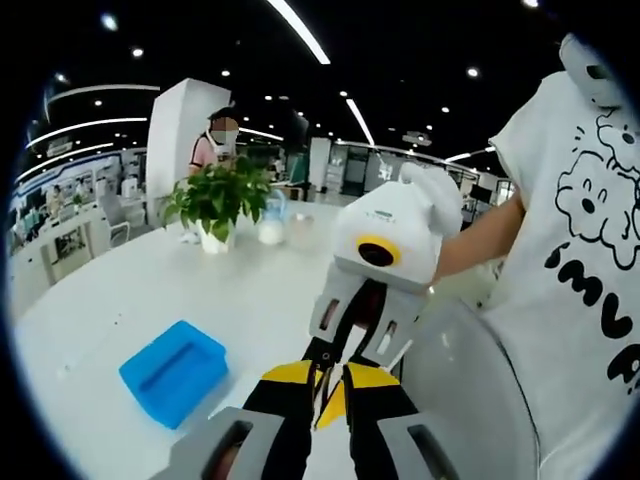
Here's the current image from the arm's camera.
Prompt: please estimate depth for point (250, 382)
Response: 27.7 centimetres.

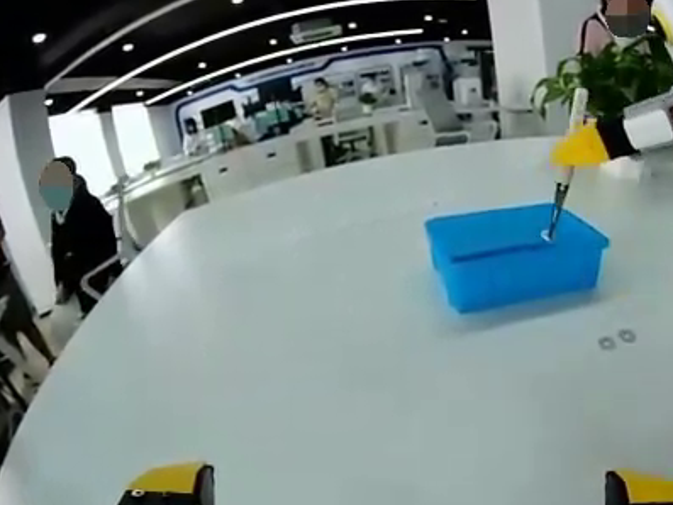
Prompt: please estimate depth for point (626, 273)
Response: 29.4 centimetres.

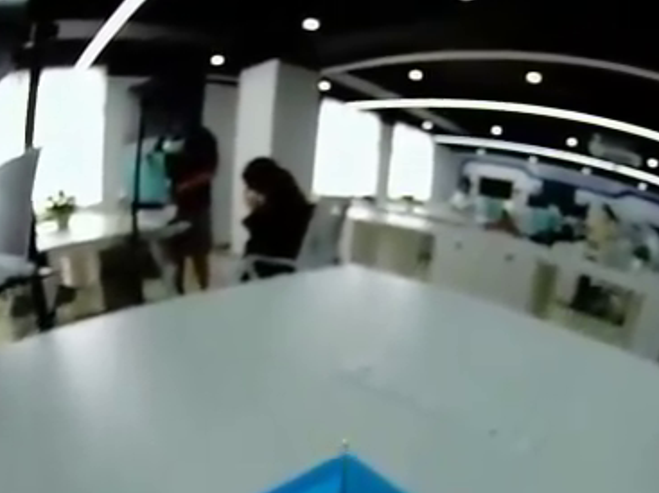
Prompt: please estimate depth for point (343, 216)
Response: 198.9 centimetres.

